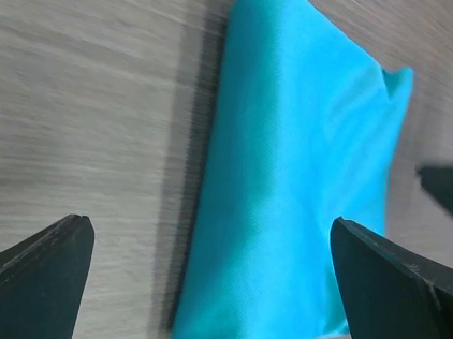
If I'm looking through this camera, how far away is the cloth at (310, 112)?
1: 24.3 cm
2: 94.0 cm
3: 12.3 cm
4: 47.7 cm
1
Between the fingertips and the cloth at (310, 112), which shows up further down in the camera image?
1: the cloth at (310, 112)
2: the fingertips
2
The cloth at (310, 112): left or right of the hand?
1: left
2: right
2
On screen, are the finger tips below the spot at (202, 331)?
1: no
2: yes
1
